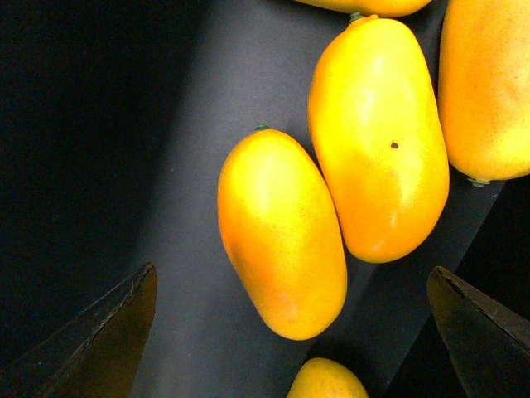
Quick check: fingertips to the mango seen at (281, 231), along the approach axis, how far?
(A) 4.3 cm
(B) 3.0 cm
A

